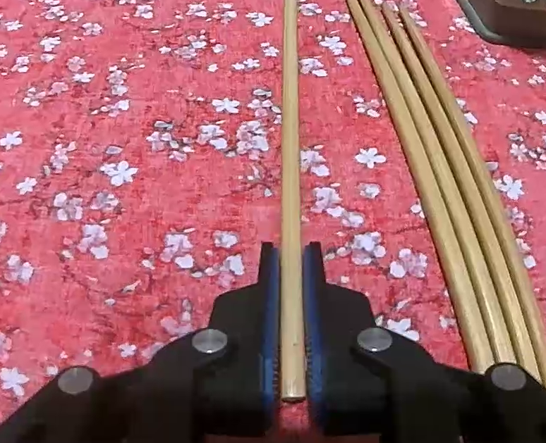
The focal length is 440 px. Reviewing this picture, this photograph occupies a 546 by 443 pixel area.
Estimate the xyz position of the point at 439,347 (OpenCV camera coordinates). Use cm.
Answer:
(4.9, 3.9, 12.0)

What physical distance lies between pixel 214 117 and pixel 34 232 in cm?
8.1

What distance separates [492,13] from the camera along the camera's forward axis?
18.4 centimetres

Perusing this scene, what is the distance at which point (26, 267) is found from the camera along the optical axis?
0.423ft

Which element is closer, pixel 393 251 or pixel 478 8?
pixel 393 251

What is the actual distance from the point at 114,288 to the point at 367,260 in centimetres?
8.0

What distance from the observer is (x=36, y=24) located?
7.68 inches

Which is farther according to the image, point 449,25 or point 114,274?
point 449,25

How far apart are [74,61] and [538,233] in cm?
21.2

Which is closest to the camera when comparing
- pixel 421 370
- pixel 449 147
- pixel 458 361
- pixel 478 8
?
pixel 421 370

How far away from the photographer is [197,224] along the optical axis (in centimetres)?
14.0

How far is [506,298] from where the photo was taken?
0.124m

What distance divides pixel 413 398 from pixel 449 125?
0.123 meters

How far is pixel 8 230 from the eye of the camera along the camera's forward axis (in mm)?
135

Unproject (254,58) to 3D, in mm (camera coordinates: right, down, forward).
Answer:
(-9, -72, 181)

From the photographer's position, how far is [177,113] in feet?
0.538

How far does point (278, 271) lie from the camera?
0.110m
